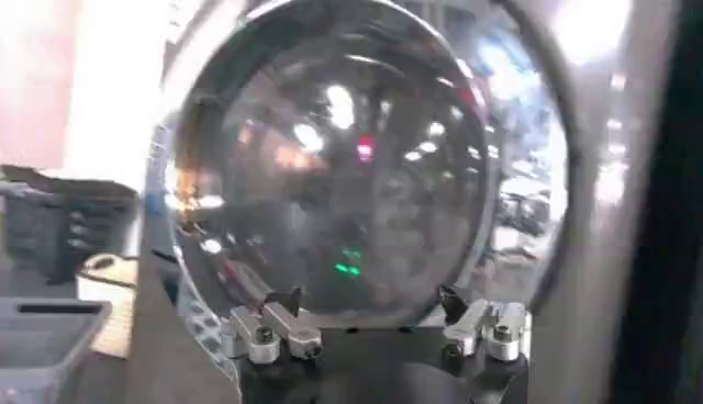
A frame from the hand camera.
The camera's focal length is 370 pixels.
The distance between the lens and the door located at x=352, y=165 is 47.4 centimetres.
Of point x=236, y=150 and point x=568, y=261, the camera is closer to point x=568, y=261.
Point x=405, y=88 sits 42.9 centimetres from the camera.
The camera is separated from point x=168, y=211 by 51.7 centimetres.
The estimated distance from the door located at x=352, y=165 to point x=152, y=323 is 40.0 centimetres.
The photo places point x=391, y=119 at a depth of 44.3 centimetres.
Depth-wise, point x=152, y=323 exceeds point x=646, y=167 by 18.8 centimetres.
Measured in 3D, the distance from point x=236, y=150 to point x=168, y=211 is 12.9 centimetres.
